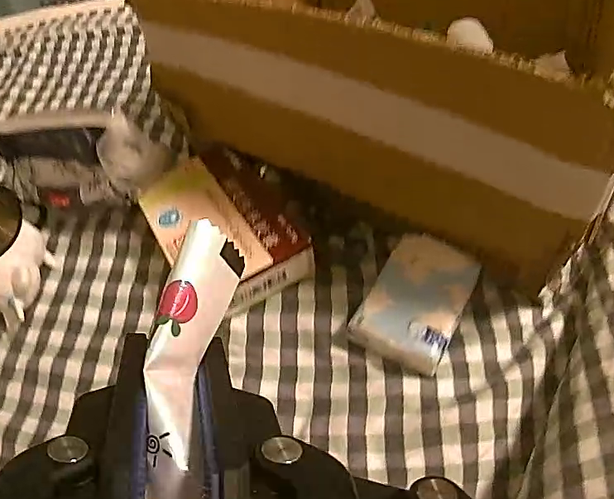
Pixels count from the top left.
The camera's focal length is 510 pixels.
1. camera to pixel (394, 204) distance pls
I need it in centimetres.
28.2
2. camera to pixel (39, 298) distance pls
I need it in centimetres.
30.2
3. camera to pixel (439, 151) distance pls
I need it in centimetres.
23.8
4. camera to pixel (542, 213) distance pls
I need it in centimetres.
23.2
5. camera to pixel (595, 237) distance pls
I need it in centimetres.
30.4
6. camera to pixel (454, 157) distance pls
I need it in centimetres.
23.6
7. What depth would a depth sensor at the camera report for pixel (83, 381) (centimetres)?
26.3
